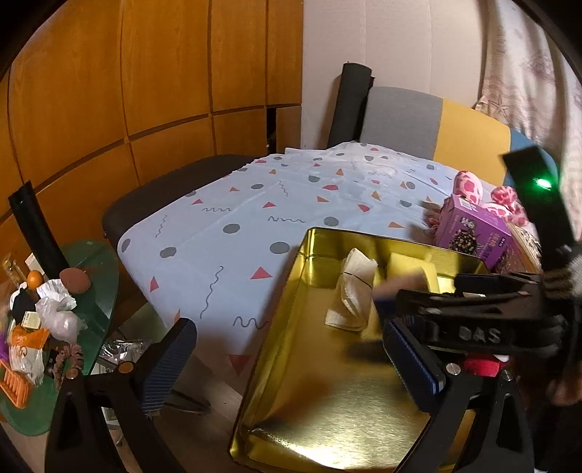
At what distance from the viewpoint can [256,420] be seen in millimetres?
155

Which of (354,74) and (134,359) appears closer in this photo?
(134,359)

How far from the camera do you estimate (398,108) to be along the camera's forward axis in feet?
2.609

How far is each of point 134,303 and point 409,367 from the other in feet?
3.401

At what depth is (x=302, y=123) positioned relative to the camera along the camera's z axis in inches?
52.59

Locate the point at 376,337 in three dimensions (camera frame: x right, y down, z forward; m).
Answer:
(0.095, 0.091, 0.220)

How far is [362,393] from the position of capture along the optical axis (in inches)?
6.85

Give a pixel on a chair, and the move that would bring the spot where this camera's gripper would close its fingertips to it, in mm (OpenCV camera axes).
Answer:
(404,116), offset (535, -675, 661)

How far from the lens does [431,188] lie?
0.536m

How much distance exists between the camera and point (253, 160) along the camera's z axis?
2.177 feet

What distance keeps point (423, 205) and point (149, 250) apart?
58.3cm

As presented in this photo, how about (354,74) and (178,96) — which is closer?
(178,96)

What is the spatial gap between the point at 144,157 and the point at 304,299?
72.0cm

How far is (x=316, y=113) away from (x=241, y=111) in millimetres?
598

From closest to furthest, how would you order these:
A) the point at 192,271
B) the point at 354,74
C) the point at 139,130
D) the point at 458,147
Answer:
the point at 192,271
the point at 139,130
the point at 458,147
the point at 354,74

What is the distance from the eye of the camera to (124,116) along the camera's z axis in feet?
1.519

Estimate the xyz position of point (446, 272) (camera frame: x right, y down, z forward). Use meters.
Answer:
(0.235, 0.027, 0.274)

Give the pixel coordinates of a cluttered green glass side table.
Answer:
[95, 291]

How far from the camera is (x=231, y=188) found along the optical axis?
516 mm

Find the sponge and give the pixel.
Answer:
(407, 269)
